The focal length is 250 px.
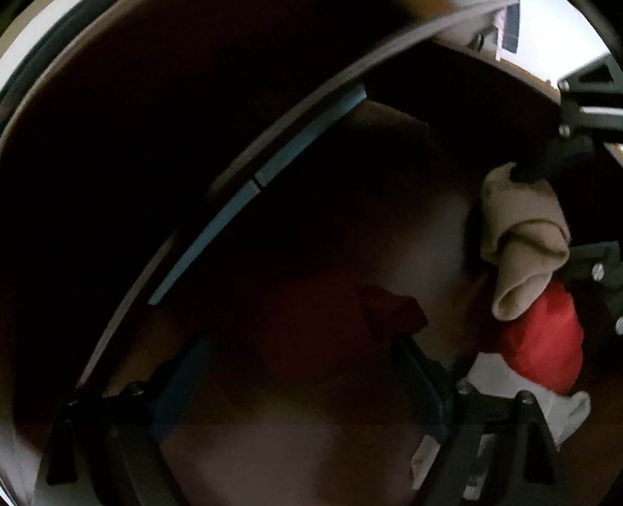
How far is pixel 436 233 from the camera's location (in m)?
0.134

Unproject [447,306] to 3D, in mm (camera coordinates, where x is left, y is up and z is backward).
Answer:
(-73, -27, -119)

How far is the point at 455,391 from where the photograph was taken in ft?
0.218

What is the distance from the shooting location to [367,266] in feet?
0.455

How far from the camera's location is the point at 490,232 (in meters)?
0.095

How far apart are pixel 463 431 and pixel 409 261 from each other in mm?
97

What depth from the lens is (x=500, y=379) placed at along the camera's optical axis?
0.247ft

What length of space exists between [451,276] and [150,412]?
15.1 cm

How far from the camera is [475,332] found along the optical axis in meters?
0.108

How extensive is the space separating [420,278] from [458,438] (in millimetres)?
92

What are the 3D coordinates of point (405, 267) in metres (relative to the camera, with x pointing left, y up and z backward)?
(-0.052, -0.008, -0.133)

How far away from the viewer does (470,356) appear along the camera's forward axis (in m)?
0.104

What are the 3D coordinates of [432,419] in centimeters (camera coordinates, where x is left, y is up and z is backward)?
(-4.1, -5.4, -6.2)

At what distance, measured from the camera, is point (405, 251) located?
13.6 cm

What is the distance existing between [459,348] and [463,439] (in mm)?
73

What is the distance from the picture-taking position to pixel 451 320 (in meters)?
0.116
